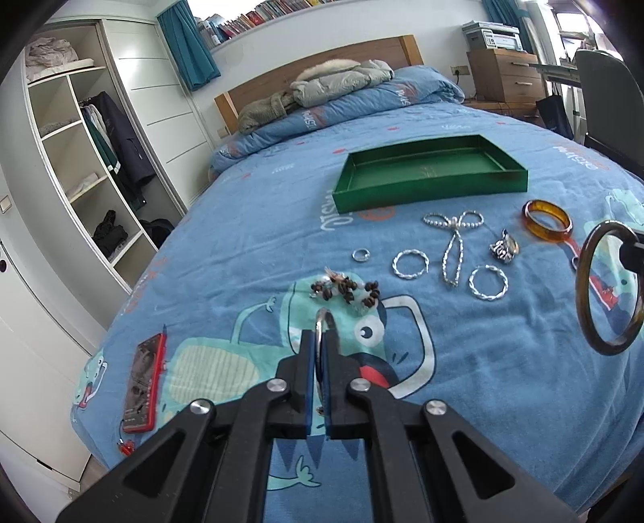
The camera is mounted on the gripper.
Point (x=429, y=130) — depth (cm)?
approximately 60.6 cm
Which is closest to the camera between point (x=396, y=244) and point (x=230, y=419)?
point (x=230, y=419)
Could you estimate how far point (x=158, y=291) is from the camera (cm)?
approximately 44.4 cm
